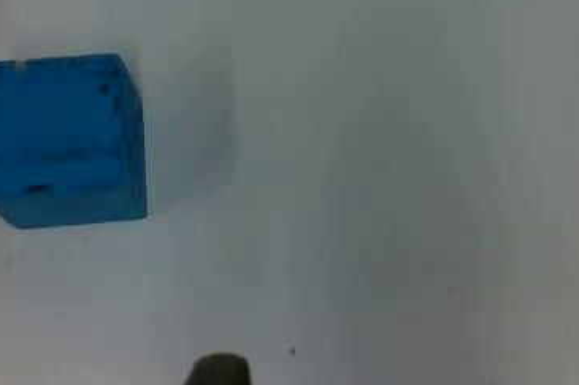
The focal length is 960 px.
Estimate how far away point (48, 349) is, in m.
0.358
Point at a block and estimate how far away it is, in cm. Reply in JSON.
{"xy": [61, 143], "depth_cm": 33.0}
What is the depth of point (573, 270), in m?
0.364
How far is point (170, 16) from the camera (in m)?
0.399
